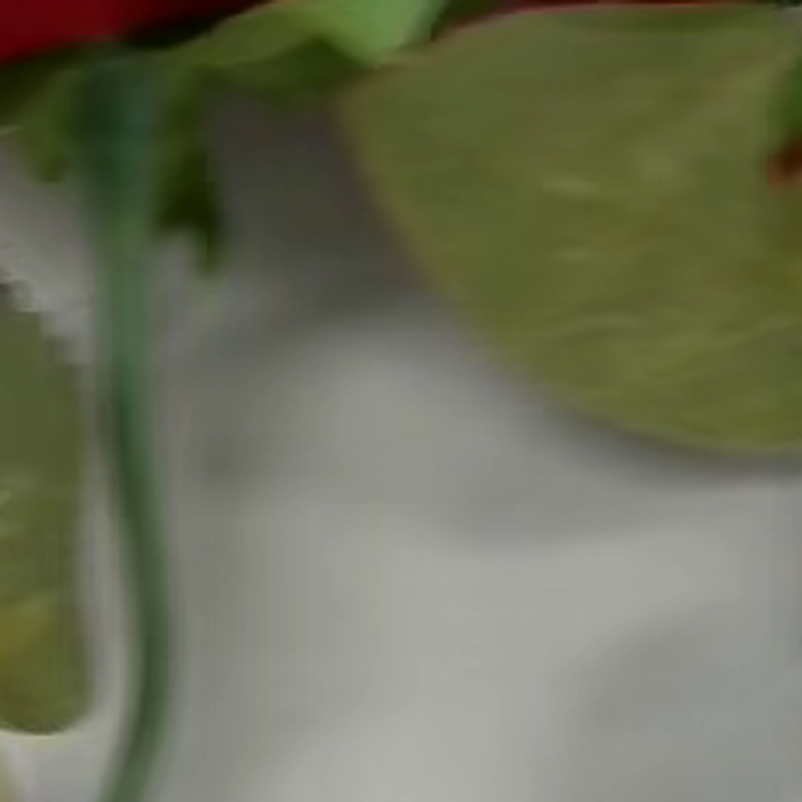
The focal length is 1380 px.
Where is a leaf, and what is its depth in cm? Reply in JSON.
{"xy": [621, 218], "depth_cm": 13.6}
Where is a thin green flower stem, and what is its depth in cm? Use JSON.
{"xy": [120, 110], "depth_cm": 11.6}
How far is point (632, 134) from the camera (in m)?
0.131
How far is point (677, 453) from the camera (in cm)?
16.4
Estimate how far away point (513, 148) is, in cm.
12.9
